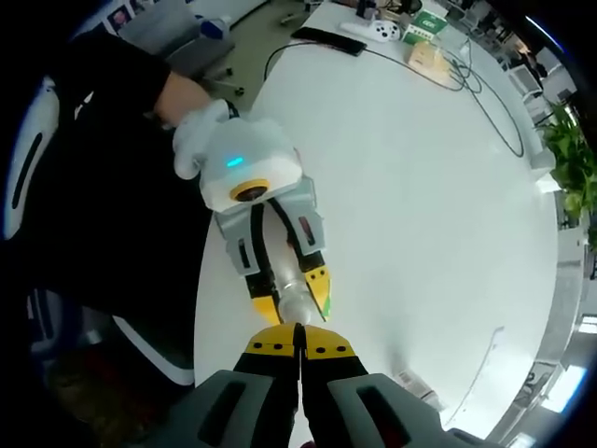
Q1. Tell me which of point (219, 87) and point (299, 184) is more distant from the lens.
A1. Point (219, 87)

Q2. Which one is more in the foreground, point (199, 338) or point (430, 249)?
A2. Point (199, 338)

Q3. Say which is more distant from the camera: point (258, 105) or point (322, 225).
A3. Point (258, 105)

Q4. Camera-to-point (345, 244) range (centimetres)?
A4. Roughly 24.1 cm

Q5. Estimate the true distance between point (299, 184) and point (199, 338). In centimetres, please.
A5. Roughly 24.0 cm

